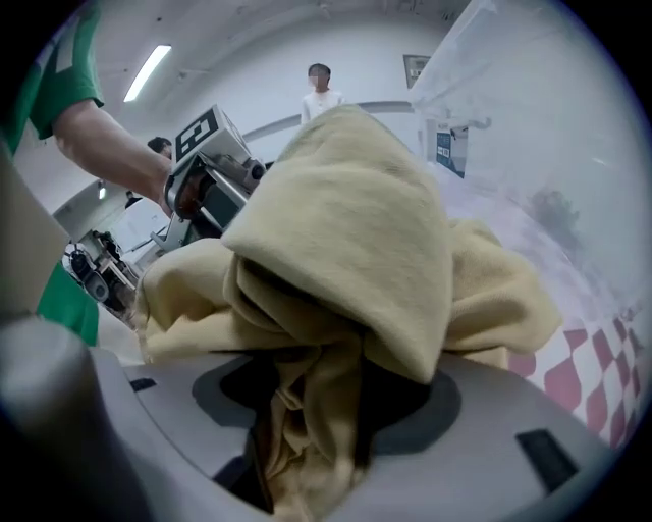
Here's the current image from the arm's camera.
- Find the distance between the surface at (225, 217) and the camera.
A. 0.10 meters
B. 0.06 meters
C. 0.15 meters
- A. 0.10 meters
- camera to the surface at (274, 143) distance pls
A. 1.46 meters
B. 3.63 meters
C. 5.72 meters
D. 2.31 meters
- D. 2.31 meters
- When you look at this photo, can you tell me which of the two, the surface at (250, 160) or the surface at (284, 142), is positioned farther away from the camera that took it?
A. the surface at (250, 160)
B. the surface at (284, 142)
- B. the surface at (284, 142)
